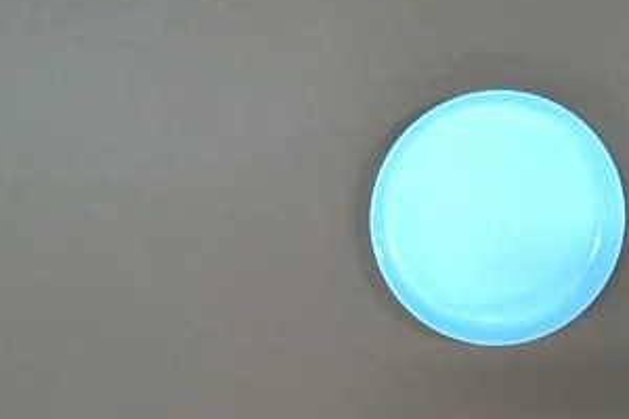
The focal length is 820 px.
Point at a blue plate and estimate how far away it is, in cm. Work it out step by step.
Location: (497, 216)
Opposite edges: (370, 217), (625, 217)
Size in pixels = 625 - 370 = 255 px
Physical size ≈ 18.7 cm
Depth = focal length * physical size / size in pixels = 820 * 18.7 / 255 = 60.1 cm
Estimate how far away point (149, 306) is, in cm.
61.5
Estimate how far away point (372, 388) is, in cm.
62.7
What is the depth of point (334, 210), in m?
0.608
